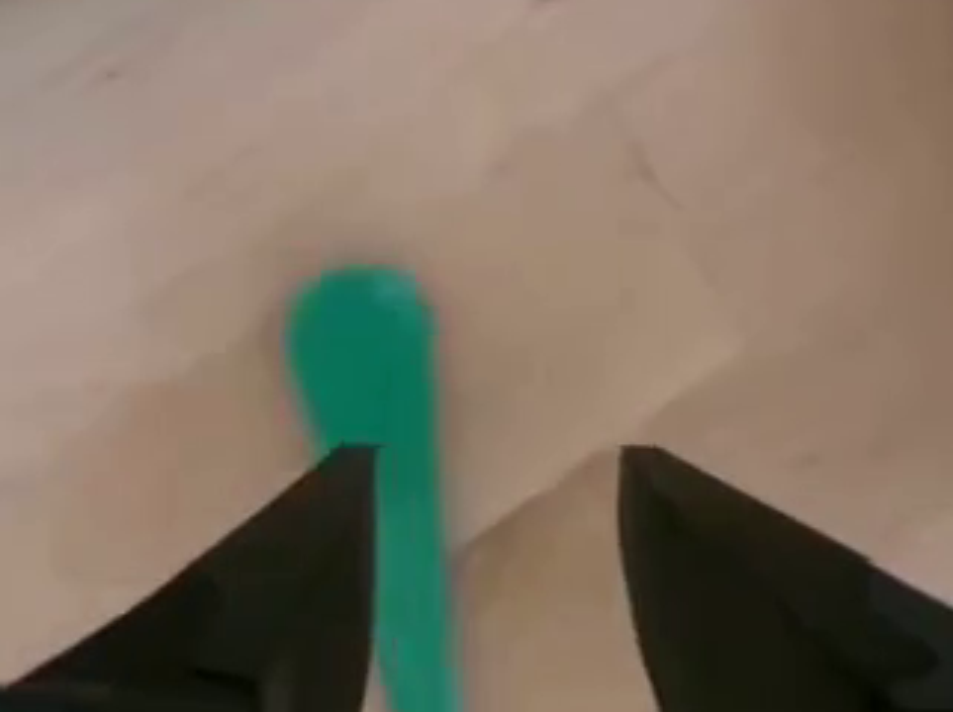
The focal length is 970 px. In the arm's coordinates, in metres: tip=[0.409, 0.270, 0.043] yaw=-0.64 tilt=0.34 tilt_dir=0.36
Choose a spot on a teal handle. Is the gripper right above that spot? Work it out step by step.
Teal handle: pixel (360, 318)
Where the gripper would land: (442, 434)
Offset right in the image ≈ -0.012 m
Offset up in the image ≈ 0.018 m
Image right, in the arm's axes = (cos(yaw), sin(yaw)) = (cos(-0.64), sin(-0.64)) = (0.802, -0.597)
Image up, in the arm's axes = (-sin(yaw), cos(yaw)) = (0.597, 0.802)
Move = offset right * image right + offset up * image up = -0.012 * (0.802, -0.597) + 0.018 * (0.597, 0.802) = (0.001, 0.022) m
Target = tip + move = (0.409, 0.270) + (0.001, 0.022) = (0.410, 0.292) m
Distance to move = sqrt(0.001^2 + 0.022^2) = 0.022 m
Lined up (within 0.02 m)? 0.022 >= 0.02, so no
